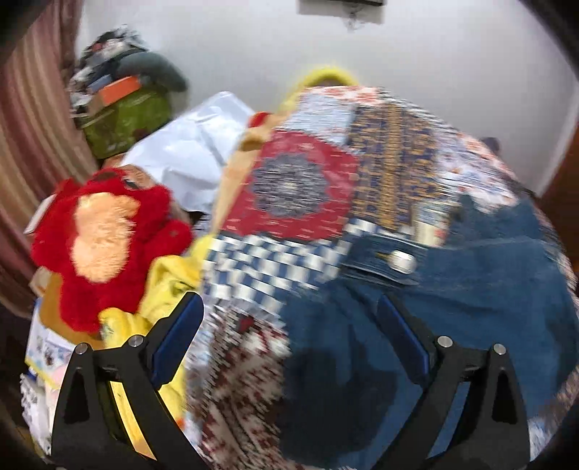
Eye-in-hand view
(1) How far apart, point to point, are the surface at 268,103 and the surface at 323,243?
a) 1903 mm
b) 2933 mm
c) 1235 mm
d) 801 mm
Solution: c
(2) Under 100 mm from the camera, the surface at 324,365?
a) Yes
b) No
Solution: b
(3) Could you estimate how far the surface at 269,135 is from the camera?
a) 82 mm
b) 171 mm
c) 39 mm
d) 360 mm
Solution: d
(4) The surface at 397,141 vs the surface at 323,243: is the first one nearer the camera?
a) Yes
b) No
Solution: b
